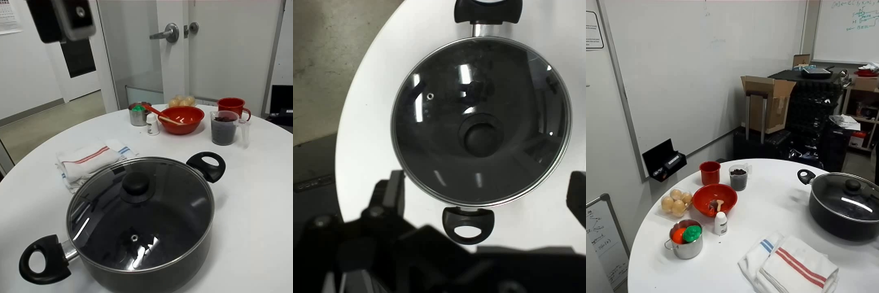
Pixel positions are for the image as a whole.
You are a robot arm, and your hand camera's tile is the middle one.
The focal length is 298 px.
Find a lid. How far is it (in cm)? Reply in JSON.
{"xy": [441, 155], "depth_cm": 44.5}
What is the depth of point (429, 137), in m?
0.435
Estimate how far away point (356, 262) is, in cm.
11.3
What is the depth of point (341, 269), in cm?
10.8
